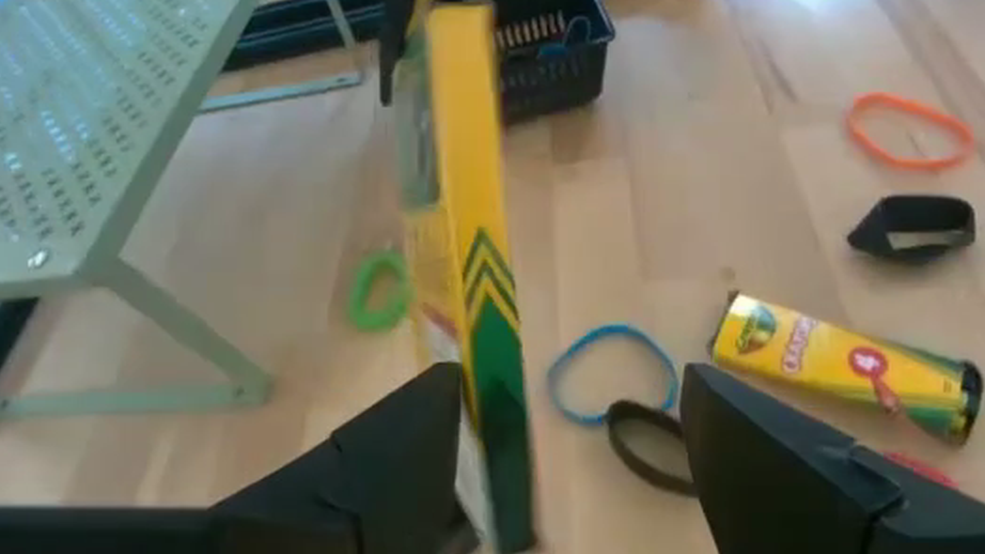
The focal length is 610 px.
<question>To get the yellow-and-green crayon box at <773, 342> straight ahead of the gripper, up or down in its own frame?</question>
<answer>The gripper should go down.</answer>
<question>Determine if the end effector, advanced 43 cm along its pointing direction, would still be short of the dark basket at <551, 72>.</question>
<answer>No</answer>
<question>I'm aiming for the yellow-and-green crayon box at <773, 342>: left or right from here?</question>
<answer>From what I can see, right.</answer>
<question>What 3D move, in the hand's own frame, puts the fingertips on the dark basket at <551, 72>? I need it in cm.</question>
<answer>Move the gripper 1.3 cm right, 5.1 cm up and 31.7 cm forward.</answer>
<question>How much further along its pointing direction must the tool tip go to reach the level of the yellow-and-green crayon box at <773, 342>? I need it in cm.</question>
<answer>Roughly 15.4 cm ahead of the tips.</answer>
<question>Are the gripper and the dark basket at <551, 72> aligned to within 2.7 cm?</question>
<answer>No</answer>
